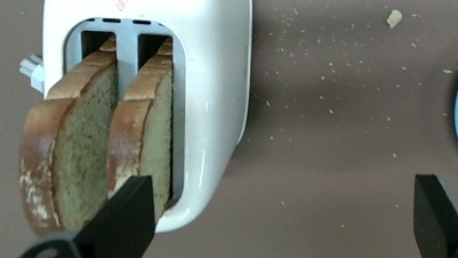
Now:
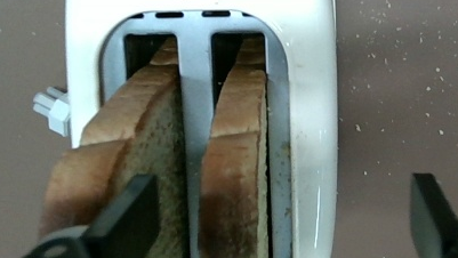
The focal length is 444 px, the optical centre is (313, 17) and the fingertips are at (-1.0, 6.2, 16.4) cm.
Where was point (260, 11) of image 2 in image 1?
[169, 23]
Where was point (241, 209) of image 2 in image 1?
[131, 140]
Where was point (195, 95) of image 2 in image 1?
[126, 72]
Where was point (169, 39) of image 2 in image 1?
[113, 35]
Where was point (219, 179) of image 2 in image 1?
[121, 123]
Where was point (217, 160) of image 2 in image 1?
[122, 113]
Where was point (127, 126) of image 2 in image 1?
[75, 90]
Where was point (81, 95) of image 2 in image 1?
[51, 67]
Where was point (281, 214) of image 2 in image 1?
[179, 153]
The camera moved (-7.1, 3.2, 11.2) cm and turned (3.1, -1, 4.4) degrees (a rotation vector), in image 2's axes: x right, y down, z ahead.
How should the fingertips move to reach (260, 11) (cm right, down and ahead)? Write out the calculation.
Match in image 1: (169, 23)
Lens distortion: small
Without the rotation = (169, 23) rotated by (-3.1, 1, -4.4) degrees = (179, 58)
Shift in x = 179 - 260 = -81 px
Pixels from centre = 179 - 313 = -134 px
Depth = (focal length * move right - pixels from centre * move ahead) / shift = (444 * (-7.1) - (-134) * 11.2) / (-81) = (-3152.4 - (-1500.8)) / (-81) = -1651.6 / (-81) = 20.4 cm
Right of the camera = (x - centre x) * depth / focal length = (260 - 313) * 20.4 / 444 = -2.4 cm
Down from the camera = (y - centre y) * depth / focal length = (11 - 17) * 20.4 / 444 = -0.3 cm
From the fingertips = (right, down, depth) - fingertips = (-2.4, -0.3, 20.4) - (-1.0, 6.2, 16.4) = (-1.4, -6.5, 4.0) cm
Between the fingers? no
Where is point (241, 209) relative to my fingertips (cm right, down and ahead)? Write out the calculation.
Match in image 1: (131, 140)
Lens distortion: small
Without the rotation = (131, 140) rotated by (-3.1, 1, -4.4) degrees = (148, 179)
Shift in x = 148 - 241 = -93 px
Pixels from centre = 148 - 313 = -165 px
Depth = (focal length * move right - pixels from centre * move ahead) / shift = (444 * (-7.1) - (-165) * 11.2) / (-93) = (-3152.4 - (-1848)) / (-93) = -1304.4 / (-93) = 14.0 cm
Right of the camera = (x - centre x) * depth / focal length = (241 - 313) * 14.0 / 444 = -2.3 cm
Down from the camera = (y - centre y) * depth / focal length = (209 - 17) * 14.0 / 444 = 6.1 cm
From the fingertips = (right, down, depth) - fingertips = (-2.3, 6.1, 14.0) - (-1.0, 6.2, 16.4) = (-1.3, -0.1, -2.4) cm
Between the fingers? yes
